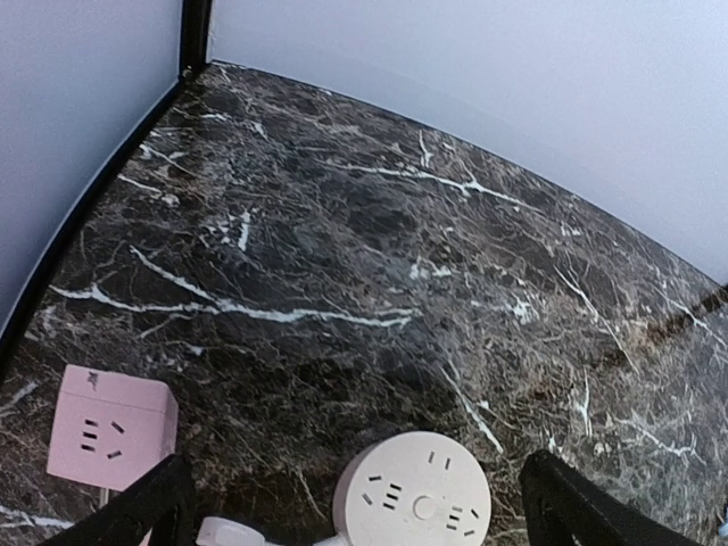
**Can the camera see the round socket right now?**
yes

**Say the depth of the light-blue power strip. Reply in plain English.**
I can't tell, because I don't see any light-blue power strip.

**Camera distance of the spot at pixel <127, 273>? Reply in plain English.**
The spot at pixel <127, 273> sits about 257 mm away.

